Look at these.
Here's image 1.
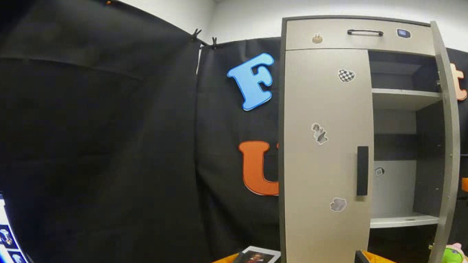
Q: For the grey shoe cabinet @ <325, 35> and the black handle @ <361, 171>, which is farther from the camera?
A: The grey shoe cabinet.
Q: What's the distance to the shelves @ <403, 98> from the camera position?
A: It's about 51.0 centimeters away.
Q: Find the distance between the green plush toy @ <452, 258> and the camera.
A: It's 37.1 centimeters away.
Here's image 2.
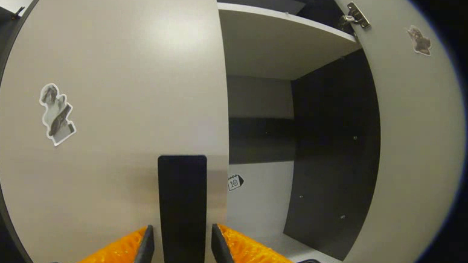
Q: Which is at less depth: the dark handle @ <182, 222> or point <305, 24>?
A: The dark handle @ <182, 222>, by the look of it.
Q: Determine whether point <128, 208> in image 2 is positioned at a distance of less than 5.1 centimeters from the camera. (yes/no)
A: No.
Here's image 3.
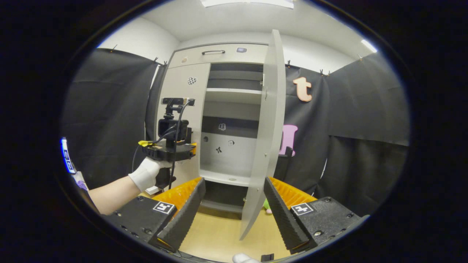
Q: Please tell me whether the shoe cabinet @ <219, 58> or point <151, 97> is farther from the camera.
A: I think point <151, 97>.
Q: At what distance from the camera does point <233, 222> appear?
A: Maybe 19.8 centimeters.
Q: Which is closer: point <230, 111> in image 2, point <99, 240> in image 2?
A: Point <99, 240> in image 2, by the look of it.
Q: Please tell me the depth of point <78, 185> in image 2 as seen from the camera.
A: Maybe 11.5 centimeters.
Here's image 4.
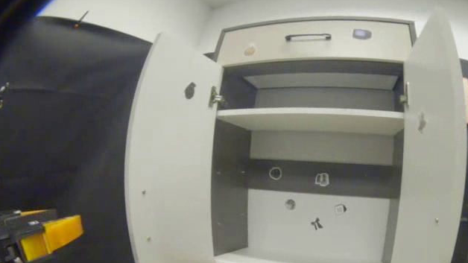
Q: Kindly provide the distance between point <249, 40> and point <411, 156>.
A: Just about 19.9 centimeters.
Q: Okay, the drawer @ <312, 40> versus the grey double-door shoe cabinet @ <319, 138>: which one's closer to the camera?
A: The drawer is closer.
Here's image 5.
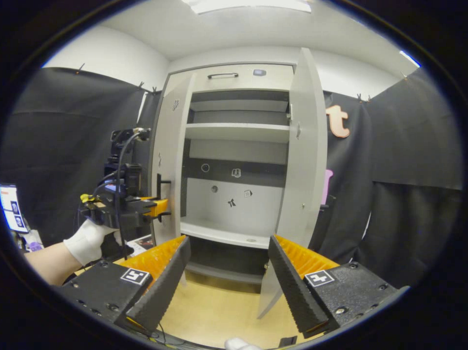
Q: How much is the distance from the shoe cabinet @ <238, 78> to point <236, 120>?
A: My estimate is 11.2 centimeters.
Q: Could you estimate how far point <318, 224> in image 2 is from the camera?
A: 33.3 centimeters from the camera.
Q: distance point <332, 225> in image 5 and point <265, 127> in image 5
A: approx 33.9 centimeters
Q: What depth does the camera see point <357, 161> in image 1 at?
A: About 48.3 centimeters.
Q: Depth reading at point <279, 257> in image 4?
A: I'd estimate 25.5 centimeters.
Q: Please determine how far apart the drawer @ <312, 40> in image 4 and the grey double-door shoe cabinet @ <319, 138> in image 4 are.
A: Around 14.5 centimeters, point to point.
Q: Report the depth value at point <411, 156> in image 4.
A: Depth: 13.4 centimeters.
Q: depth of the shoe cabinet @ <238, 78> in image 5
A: Somewhere near 17.1 centimeters.
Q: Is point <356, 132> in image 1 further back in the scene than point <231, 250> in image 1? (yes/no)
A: No.
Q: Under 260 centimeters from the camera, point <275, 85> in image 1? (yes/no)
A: Yes.
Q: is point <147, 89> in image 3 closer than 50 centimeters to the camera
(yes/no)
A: Yes.
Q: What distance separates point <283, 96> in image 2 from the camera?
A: 47.5 centimeters from the camera.
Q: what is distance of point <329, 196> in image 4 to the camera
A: About 27.0 centimeters.
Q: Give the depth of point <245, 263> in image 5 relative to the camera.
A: 24.2 centimeters or so.
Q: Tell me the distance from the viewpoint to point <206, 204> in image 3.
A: 20.9 centimeters, roughly.
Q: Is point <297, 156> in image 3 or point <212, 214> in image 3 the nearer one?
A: Pretty sure it's point <212, 214> in image 3.
